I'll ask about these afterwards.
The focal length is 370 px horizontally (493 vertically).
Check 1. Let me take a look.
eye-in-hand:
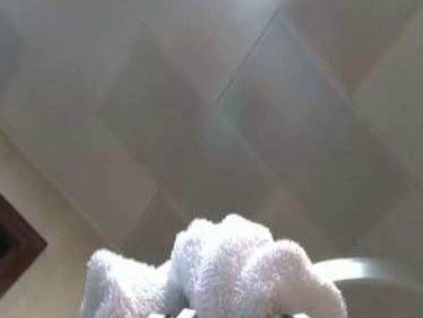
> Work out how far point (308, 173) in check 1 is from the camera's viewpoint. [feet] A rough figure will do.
around 4 ft
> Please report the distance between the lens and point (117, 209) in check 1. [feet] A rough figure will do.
around 4 ft
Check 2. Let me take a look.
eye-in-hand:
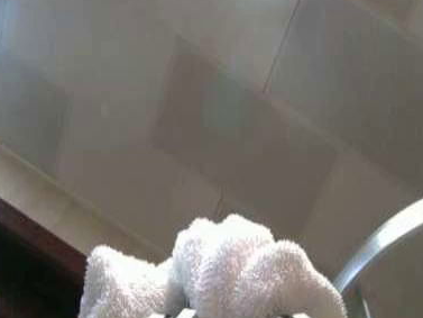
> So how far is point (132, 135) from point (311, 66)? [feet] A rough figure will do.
around 2 ft
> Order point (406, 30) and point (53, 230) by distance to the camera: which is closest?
point (406, 30)
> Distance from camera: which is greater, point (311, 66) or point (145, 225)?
point (145, 225)
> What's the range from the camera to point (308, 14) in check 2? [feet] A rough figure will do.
around 4 ft
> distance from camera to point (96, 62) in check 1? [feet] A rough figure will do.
around 4 ft
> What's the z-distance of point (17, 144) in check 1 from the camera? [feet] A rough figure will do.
around 4 ft
